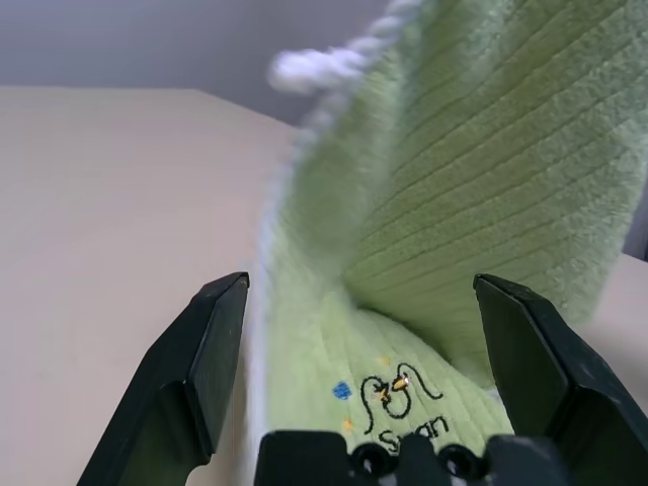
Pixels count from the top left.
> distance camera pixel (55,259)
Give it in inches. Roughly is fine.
13 in
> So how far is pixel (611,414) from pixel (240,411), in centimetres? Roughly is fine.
22 cm
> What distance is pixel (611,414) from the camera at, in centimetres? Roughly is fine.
7 cm
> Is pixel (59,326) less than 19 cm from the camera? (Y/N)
N
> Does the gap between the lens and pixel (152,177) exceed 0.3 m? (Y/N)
Y
